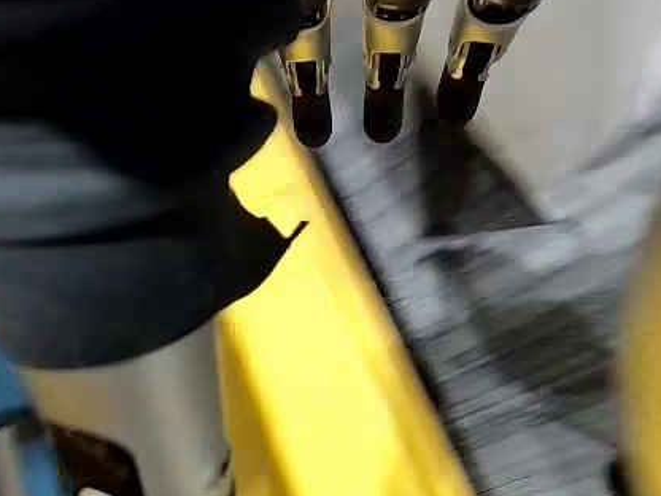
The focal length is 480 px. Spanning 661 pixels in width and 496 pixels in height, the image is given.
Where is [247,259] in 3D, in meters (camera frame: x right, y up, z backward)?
(-0.012, -0.002, -0.072)

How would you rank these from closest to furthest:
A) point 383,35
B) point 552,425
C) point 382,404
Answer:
point 383,35 < point 382,404 < point 552,425

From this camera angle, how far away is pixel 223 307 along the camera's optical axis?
69 millimetres

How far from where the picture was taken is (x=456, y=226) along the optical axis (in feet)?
1.835

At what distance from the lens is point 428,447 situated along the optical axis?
407mm

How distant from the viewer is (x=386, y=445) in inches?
15.86

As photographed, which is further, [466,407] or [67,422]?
[466,407]

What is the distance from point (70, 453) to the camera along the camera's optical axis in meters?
0.066

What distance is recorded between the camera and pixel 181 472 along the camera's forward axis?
0.234 ft

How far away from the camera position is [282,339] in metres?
0.451

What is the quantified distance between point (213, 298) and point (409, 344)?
0.549m

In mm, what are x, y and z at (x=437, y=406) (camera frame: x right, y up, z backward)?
(127, -186, -572)

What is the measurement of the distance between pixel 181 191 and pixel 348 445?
1.322 feet

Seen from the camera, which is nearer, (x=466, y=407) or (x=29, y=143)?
(x=29, y=143)

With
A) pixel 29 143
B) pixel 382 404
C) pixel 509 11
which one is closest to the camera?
pixel 29 143

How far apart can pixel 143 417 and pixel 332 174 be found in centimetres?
59.8

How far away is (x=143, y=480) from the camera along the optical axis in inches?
2.70

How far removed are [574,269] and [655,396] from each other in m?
0.461

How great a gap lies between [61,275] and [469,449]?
0.578 metres

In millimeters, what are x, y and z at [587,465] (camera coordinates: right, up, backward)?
(260, -219, -490)

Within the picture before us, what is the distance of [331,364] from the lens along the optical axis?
427 mm

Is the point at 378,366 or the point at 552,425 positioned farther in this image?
the point at 552,425

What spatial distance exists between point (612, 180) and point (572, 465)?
292mm
